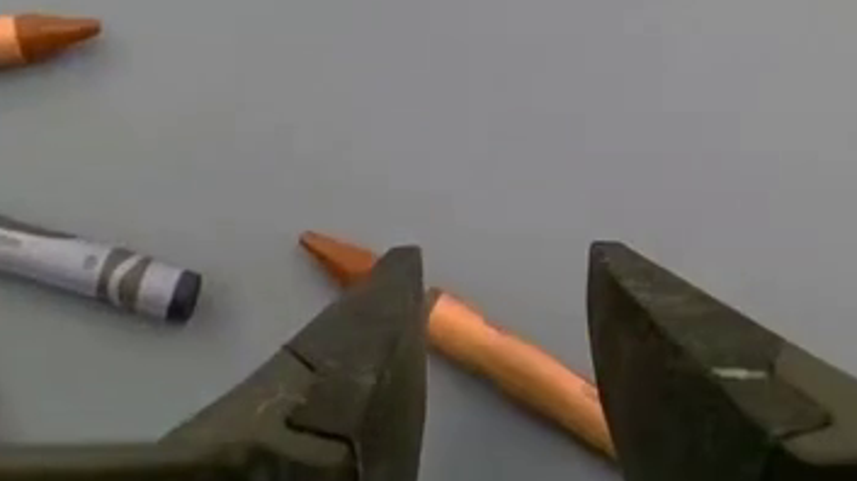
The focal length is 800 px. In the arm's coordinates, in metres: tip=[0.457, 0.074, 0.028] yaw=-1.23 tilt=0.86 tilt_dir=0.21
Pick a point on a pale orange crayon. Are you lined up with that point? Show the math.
Pale orange crayon: at (464, 343)
Where the gripper would land if it went straight down: (472, 340)
Error right in the picture ≈ -0.001 m
Error up in the picture ≈ 0.000 m
Picture right, in the arm's axes = (cos(yaw), sin(yaw)) = (cos(-1.23), sin(-1.23)) = (0.334, -0.942)
Picture up, in the arm's axes = (-sin(yaw), cos(yaw)) = (0.942, 0.334)
Move = error right · picture right + error up · picture up = -0.001 · (0.334, -0.942) + 0.000 · (0.942, 0.334) = (0.000, 0.001) m
Target = tip + move = (0.457, 0.074) + (0.000, 0.001) = (0.457, 0.075) m
Distance to move = √(0.000² + 0.001²) = 0.001 m
Lined up (within 0.02 m)? 0.001 < 0.02, so yes
